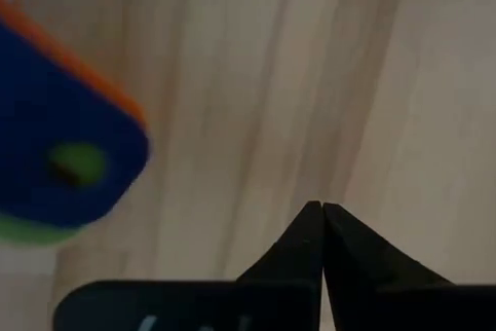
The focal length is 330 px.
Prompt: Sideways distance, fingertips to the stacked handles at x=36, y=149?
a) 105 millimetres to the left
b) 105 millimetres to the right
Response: a

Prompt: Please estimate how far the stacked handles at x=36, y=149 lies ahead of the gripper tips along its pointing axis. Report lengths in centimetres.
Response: 1.7 centimetres

